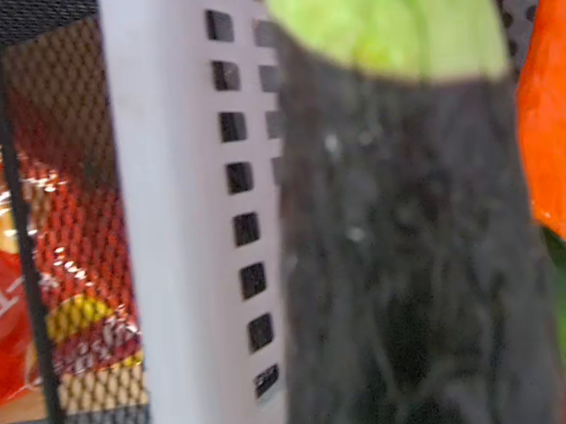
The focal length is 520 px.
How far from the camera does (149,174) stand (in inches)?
4.34

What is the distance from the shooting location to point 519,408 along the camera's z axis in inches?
2.41

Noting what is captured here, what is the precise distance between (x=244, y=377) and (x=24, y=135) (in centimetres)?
10.5

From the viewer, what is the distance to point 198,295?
0.111m

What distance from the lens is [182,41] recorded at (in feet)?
0.359

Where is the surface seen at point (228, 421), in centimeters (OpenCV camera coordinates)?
(-0.8, 3.7, 11.5)

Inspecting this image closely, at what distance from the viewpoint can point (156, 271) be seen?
0.112m

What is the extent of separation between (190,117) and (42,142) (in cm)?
9.1

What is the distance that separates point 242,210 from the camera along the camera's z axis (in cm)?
11.9

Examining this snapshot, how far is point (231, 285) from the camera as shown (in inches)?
4.58

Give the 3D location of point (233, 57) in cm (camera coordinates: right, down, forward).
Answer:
(-1.0, -3.3, 11.9)

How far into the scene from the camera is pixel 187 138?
0.361ft

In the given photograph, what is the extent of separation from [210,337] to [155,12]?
0.197ft

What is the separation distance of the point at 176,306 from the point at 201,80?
4.2 centimetres

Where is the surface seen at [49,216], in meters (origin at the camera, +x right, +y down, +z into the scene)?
(-0.070, -0.001, 0.194)

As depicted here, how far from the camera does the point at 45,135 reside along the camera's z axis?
18.4cm
